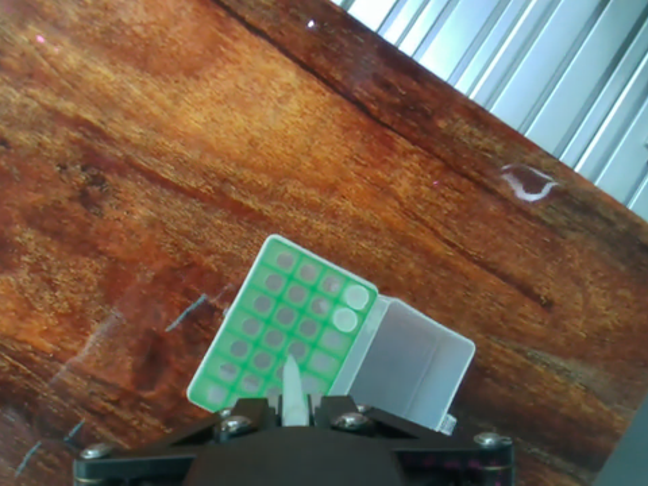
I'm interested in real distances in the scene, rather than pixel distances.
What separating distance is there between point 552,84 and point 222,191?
0.324 m

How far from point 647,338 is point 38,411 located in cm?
55.2

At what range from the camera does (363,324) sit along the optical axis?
416 mm

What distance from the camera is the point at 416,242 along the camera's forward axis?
22.01 inches

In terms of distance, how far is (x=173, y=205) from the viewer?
53.6 centimetres

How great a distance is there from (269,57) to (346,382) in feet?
0.989

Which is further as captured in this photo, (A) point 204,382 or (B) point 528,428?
(B) point 528,428

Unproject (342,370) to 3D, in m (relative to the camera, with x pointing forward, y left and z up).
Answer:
(0.413, -0.012, -0.086)

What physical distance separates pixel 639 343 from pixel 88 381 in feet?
1.641

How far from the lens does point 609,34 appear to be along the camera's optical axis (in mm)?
587

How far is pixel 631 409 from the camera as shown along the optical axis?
0.577 metres

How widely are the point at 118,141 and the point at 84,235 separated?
3.46 inches

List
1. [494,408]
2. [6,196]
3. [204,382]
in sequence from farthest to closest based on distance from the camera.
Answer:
1. [494,408]
2. [6,196]
3. [204,382]

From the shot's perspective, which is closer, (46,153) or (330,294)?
(330,294)

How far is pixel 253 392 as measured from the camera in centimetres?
40.7

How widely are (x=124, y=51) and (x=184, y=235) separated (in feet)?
0.560

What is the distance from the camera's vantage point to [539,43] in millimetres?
579

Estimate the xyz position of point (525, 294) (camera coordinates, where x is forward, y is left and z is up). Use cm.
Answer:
(56.9, -18.6, -4.8)

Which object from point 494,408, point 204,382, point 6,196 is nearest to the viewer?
point 204,382

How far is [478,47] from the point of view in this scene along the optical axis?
22.52 inches

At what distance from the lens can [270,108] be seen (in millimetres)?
548

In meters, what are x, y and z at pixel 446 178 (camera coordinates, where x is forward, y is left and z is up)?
(0.564, -0.112, 0.059)

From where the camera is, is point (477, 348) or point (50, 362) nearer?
point (50, 362)
